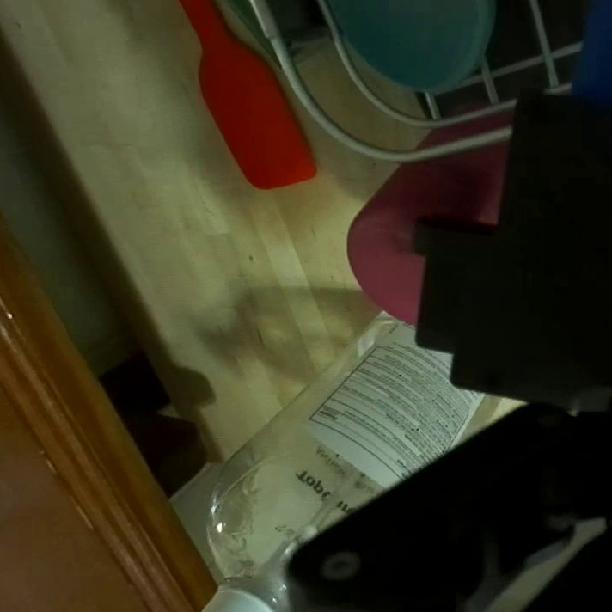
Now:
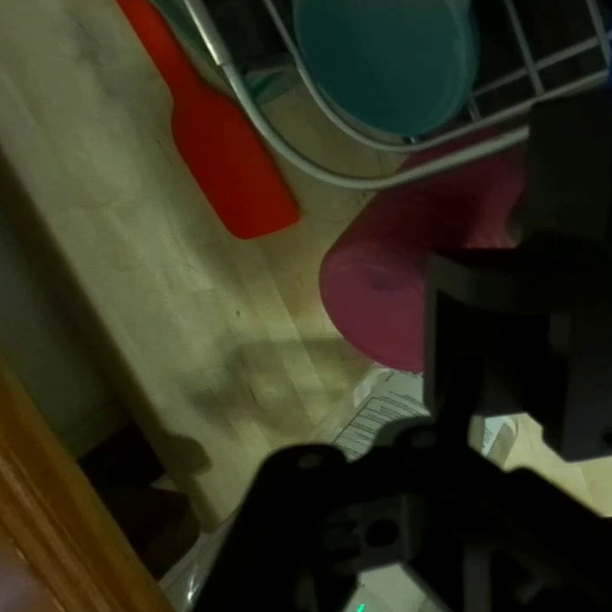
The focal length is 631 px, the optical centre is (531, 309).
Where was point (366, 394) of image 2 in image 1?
[371, 343]
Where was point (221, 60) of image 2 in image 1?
[269, 33]
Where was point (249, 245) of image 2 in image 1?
[266, 195]
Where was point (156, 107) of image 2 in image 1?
[184, 56]
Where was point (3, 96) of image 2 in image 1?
[34, 32]
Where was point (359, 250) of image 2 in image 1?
[384, 216]
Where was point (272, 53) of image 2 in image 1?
[312, 26]
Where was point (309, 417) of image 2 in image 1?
[311, 360]
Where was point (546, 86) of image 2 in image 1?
[559, 77]
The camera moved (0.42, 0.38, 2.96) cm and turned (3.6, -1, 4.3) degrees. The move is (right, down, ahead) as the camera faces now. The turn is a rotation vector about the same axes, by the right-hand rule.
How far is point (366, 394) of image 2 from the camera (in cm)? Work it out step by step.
Same point in image 1: (371, 343)
Lens distortion: small
Without the rotation = (371, 343) rotated by (-3.6, 1, -4.3) degrees = (386, 394)
Disparity in x = 386 - 366 = 20 px
Pixels from centre = 386 - 531 = -145 px
Depth = (focal length * move right - pixels from centre * move ahead) / disparity = (631 * 0.42 - (-145) * 2.96) / 20 = (265.02 - (-429.2)) / 20 = 694.22 / 20 = 34.7 cm
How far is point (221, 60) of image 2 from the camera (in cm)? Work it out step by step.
Same point in image 1: (269, 33)
Lens distortion: small
Without the rotation = (269, 33) rotated by (-3.6, 1, -4.3) degrees = (270, 100)
Disparity in x = 270 - 221 = 49 px
Pixels from centre = 270 - 531 = -261 px
Depth = (focal length * move right - pixels from centre * move ahead) / disparity = (631 * 0.42 - (-261) * 2.96) / 49 = (265.02 - (-772.56)) / 49 = 1037.58 / 49 = 21.2 cm
